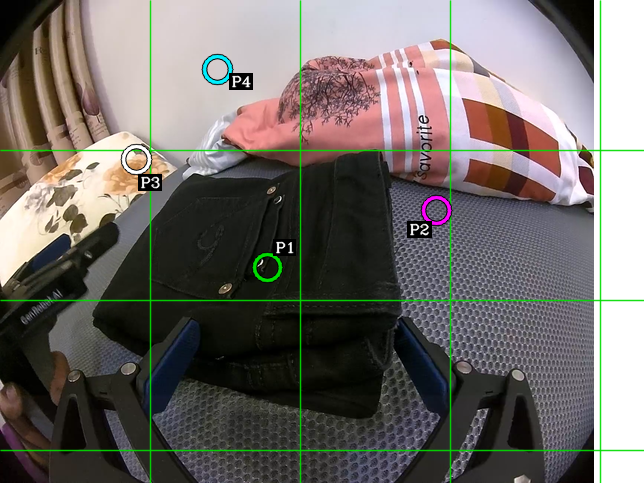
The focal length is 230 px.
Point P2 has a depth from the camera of 0.196 m.
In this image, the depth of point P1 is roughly 0.135 m.
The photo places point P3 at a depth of 0.461 m.
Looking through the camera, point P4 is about 0.354 m away.
